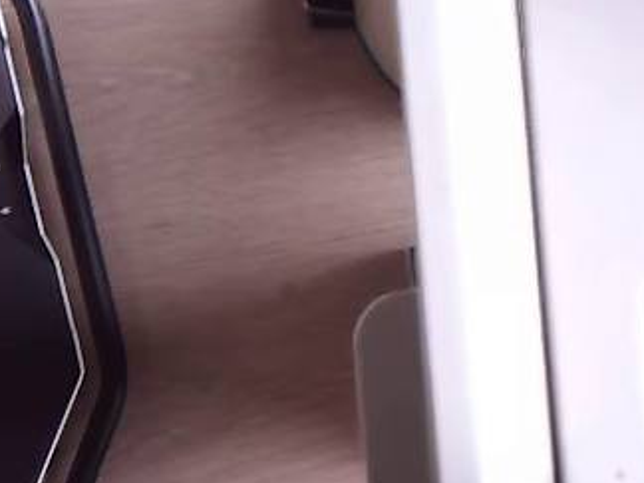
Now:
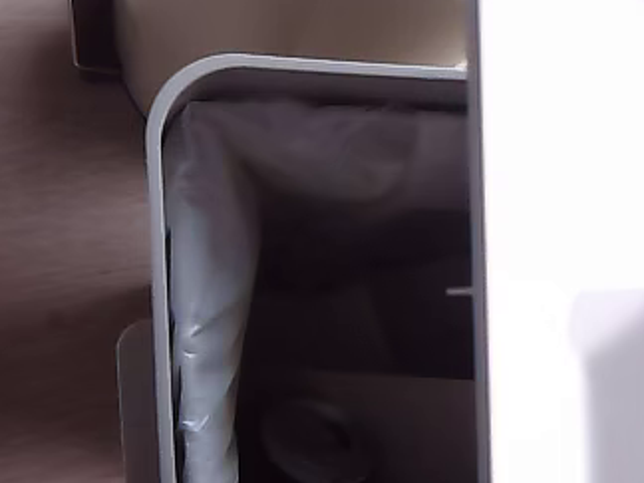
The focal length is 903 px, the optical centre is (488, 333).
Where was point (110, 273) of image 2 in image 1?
[344, 239]
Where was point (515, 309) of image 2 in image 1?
moved
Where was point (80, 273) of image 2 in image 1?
[312, 239]
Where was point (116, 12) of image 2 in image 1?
out of view
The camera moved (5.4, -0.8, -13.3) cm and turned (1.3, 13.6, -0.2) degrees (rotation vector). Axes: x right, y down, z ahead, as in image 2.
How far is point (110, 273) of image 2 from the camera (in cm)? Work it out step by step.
Same point in image 1: (344, 239)
Lens distortion: small
Corrected for the turn = (344, 239) rotated by (-1.3, -13.6, 0.2) degrees = (112, 253)
Disparity in y = 253 − 273 = -20 px
Pixels from centre = 253 − 333 = -80 px
Depth = (focal length × move down − pixels from centre × move ahead) ÷ disparity = (903 × (-0.8) − (-80) × (-13.3)) ÷ (-20) = (-722.4 − 1064) ÷ (-20) = -1786.4 ÷ (-20) = 89.3 cm
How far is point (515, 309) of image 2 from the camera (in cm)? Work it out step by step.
Same point in image 1: it moved, so can't triangulate
Depth ≈ 12.5 cm
